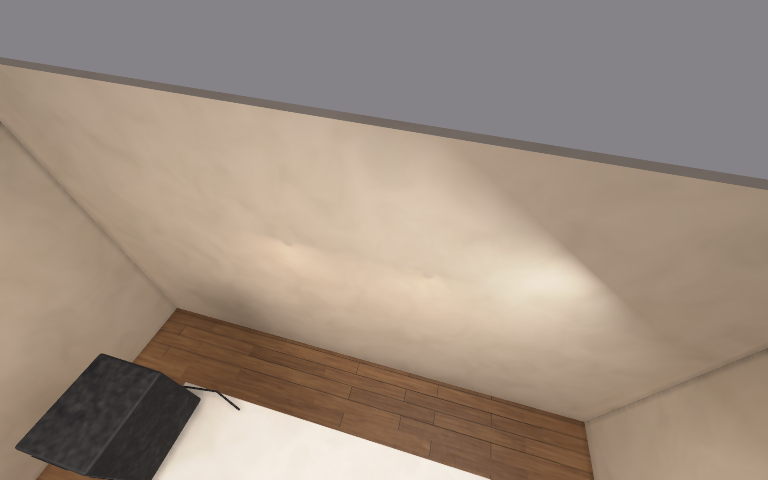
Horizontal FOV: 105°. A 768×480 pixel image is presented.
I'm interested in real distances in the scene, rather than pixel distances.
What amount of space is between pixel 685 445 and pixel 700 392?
0.373m

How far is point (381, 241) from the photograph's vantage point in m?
1.829

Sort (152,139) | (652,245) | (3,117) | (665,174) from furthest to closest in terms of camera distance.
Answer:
(3,117) → (152,139) → (652,245) → (665,174)

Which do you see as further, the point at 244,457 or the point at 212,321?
the point at 212,321

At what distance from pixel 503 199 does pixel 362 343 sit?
2.213 m

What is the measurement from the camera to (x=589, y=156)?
119.1cm

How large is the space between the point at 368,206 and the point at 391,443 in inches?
97.07

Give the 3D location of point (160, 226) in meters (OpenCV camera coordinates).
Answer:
(-1.791, -0.108, 2.380)

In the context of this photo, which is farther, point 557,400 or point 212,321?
point 212,321

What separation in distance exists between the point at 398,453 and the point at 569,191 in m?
2.127

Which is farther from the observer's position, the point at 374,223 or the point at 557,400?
the point at 557,400

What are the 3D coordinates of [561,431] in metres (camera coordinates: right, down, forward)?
(1.781, 1.921, 2.979)

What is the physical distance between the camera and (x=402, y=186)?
58.57 inches

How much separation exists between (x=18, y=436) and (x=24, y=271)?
1386 millimetres

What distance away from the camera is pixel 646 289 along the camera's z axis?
5.139 ft

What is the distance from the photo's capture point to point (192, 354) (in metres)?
3.342

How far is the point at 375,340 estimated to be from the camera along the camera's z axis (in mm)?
2908

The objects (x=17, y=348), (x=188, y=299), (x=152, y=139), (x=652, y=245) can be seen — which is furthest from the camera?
(x=188, y=299)

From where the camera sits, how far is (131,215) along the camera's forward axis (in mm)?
2371

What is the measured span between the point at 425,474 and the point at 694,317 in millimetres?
1944

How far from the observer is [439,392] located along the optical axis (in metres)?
3.178

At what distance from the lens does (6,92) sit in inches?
67.88

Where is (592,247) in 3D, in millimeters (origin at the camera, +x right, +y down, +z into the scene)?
(1026, 37, 1461)
